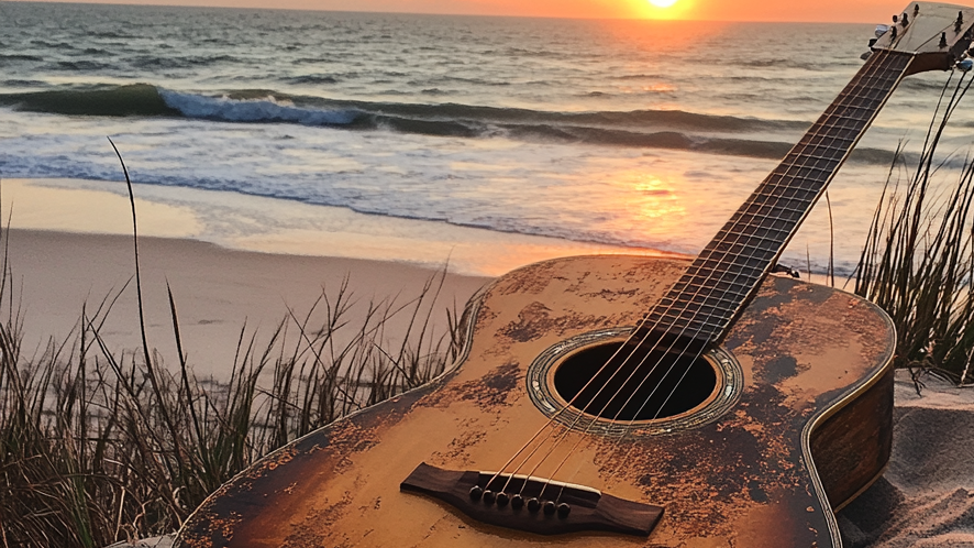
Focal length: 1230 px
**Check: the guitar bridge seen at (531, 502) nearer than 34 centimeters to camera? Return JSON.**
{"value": false}

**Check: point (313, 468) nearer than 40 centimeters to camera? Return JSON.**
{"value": false}

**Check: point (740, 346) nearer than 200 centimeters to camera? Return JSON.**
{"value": true}

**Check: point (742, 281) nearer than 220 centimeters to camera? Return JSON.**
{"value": true}

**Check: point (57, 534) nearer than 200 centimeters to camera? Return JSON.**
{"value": true}

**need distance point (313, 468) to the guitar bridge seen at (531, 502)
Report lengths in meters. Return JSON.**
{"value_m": 0.153}

